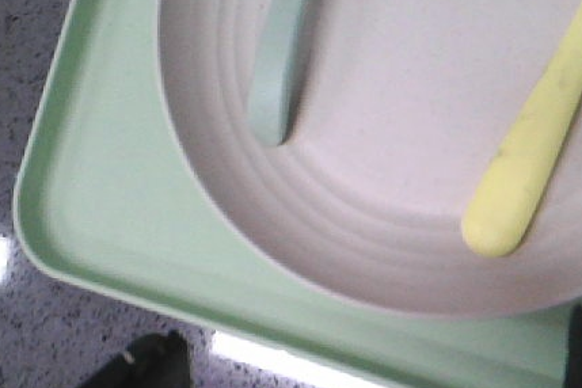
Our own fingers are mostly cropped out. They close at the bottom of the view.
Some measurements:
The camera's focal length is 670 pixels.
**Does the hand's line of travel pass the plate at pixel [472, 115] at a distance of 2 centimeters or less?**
No.

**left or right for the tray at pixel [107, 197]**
left

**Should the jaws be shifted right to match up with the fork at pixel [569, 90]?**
Yes.

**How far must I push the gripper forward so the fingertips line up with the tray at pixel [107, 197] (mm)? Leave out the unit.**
175

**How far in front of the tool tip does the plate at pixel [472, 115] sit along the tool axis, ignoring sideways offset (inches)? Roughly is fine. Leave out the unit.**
6

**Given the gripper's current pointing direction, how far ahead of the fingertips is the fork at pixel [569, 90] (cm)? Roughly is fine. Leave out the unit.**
14

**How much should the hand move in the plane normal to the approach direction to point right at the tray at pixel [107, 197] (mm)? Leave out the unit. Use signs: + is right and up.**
(-114, -33)

